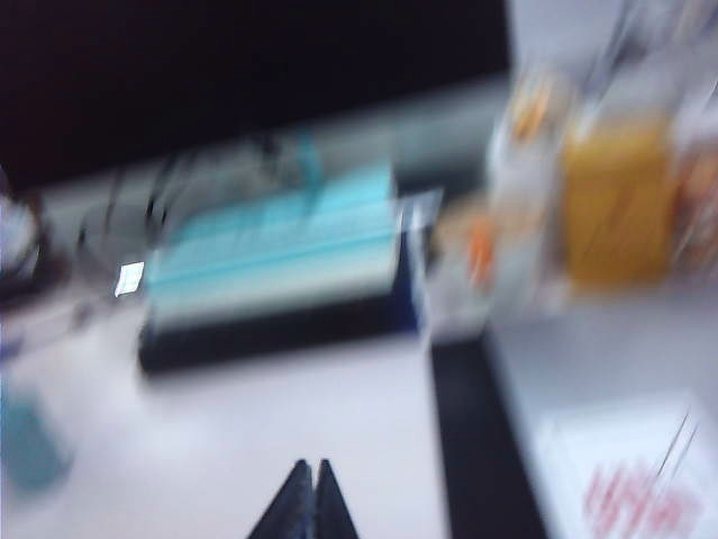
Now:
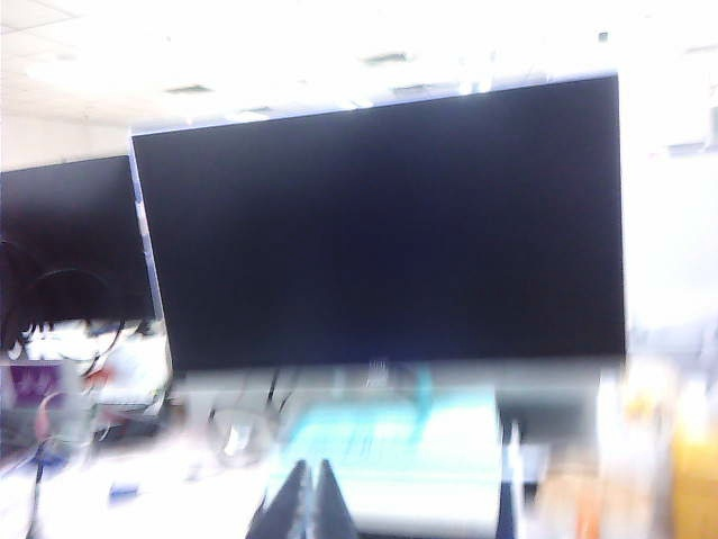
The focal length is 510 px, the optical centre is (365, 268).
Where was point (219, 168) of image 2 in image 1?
out of view
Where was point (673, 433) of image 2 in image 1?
[564, 140]
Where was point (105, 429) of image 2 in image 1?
out of view
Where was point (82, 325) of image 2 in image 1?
out of view
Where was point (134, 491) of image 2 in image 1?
[18, 344]
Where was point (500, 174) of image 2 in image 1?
out of view
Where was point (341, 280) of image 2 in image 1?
[177, 39]
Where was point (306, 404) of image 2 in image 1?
[187, 213]
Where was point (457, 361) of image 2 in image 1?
[334, 117]
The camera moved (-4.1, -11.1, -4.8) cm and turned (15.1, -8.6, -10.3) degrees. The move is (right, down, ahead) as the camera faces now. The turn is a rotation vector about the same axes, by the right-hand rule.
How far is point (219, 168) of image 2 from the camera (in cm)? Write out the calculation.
Match in image 1: out of view, so can't triangulate
Depth: about 57.7 cm
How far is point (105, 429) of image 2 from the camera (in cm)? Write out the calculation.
Match in image 1: out of view, so can't triangulate
Depth: about 86.8 cm
